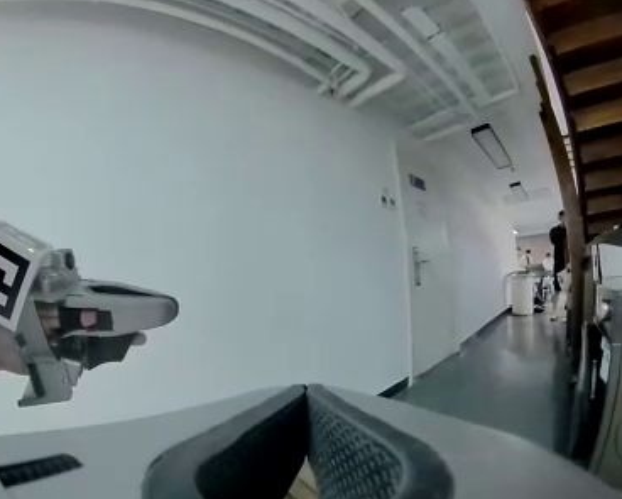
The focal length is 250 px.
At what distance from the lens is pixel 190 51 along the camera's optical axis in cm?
111.8

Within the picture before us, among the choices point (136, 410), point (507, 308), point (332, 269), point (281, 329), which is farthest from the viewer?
point (507, 308)

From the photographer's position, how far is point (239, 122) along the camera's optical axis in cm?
124.9

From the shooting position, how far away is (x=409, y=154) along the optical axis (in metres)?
2.323

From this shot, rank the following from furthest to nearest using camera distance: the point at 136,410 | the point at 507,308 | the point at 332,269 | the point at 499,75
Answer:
the point at 507,308, the point at 499,75, the point at 332,269, the point at 136,410

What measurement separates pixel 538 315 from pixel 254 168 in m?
5.246

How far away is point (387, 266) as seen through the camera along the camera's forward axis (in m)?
1.848

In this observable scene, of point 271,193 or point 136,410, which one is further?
point 271,193

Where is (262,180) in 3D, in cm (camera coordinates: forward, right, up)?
(129.3, -24.9, 36.1)

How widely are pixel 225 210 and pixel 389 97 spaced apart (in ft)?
6.293

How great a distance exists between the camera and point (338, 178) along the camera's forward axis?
1.647 meters

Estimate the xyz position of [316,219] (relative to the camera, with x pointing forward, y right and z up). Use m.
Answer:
(1.480, 0.035, 0.178)

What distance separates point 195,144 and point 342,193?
3.065 feet

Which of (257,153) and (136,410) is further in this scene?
(257,153)

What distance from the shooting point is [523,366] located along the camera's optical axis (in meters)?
1.836

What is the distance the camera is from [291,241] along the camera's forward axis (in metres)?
1.351

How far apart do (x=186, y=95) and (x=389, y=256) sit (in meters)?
1.653

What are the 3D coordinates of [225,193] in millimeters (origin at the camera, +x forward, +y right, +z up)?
(1157, -401, 266)

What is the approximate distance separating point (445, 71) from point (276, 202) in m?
1.542

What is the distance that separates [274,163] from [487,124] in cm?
217.7

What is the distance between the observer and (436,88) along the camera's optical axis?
1993 mm

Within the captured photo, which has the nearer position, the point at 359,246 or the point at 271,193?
the point at 271,193

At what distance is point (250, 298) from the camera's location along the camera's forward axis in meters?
1.161
